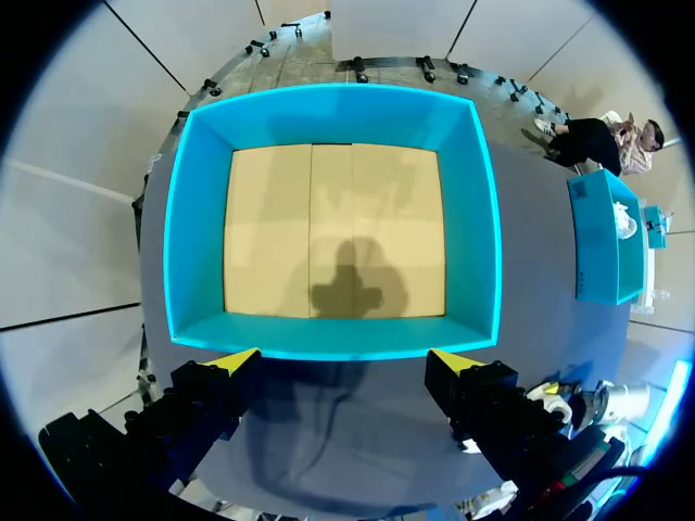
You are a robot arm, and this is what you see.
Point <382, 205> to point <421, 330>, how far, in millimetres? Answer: Roughly 190mm.
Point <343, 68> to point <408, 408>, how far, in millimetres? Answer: Roughly 1907mm.
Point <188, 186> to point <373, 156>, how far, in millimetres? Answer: Roughly 277mm.
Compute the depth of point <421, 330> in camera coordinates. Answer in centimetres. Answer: Its depth is about 26.8cm.
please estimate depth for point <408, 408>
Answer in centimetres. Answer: I'd estimate 34.5cm.
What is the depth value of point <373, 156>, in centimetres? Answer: About 33.8cm from the camera.
